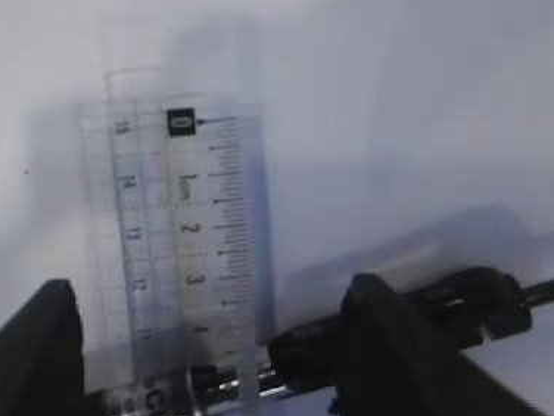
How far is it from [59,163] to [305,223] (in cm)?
5.1

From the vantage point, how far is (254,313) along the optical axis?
148 mm

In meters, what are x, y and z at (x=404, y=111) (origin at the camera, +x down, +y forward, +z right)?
(-0.019, 0.144, 0.025)

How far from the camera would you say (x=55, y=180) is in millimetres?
142

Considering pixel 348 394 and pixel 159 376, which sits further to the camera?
pixel 159 376

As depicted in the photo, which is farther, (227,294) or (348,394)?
(227,294)

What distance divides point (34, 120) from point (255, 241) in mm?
51

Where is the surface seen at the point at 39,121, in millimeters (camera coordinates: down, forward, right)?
(-17, 138, -47)

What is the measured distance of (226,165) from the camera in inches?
5.58

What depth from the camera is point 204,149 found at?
0.140 metres

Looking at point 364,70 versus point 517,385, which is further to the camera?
point 517,385

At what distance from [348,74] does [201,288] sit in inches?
2.03

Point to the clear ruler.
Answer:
(177, 235)

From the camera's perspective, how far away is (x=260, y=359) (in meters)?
0.148

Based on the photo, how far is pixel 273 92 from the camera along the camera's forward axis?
0.140 meters

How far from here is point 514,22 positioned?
0.461 ft

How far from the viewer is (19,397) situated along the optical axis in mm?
85
